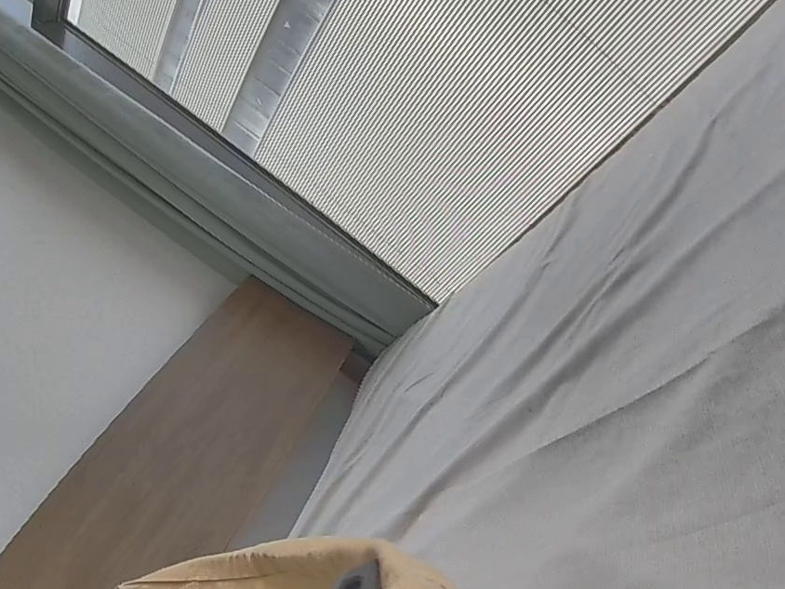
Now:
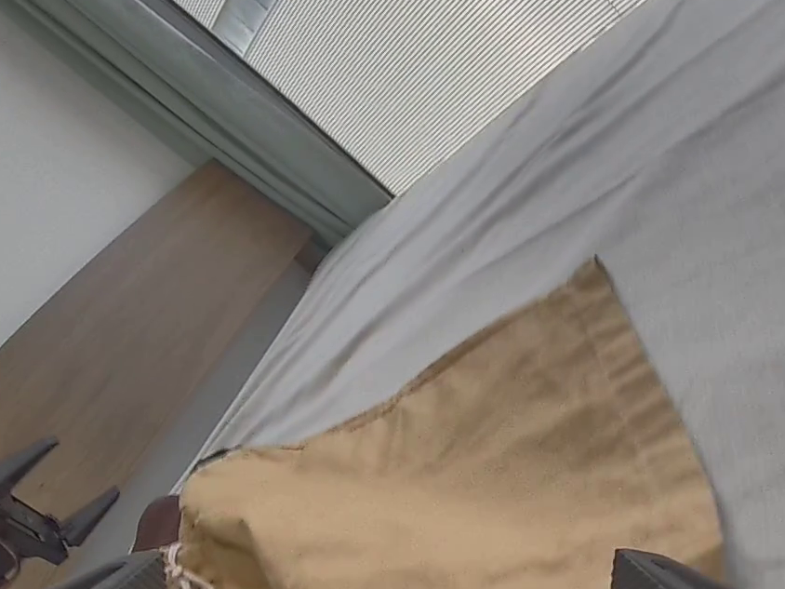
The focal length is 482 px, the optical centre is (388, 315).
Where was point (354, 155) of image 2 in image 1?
[389, 263]
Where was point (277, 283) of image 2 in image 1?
[327, 395]
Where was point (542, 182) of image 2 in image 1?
[602, 339]
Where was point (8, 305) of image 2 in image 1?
[61, 438]
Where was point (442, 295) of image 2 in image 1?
[514, 460]
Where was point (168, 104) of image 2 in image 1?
[203, 225]
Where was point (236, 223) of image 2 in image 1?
[279, 339]
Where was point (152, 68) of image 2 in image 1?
[184, 191]
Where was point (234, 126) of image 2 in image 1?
[270, 244]
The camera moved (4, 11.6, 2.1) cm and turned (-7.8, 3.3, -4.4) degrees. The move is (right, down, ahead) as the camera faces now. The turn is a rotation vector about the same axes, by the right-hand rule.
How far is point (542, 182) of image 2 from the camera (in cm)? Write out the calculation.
Match in image 1: (602, 339)
Lens distortion: too large to triangulate
Estimated depth ≈ 49.5 cm
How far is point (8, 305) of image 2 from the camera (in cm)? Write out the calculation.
Match in image 1: (61, 438)
Lens distortion: too large to triangulate
Estimated depth ≈ 94.0 cm
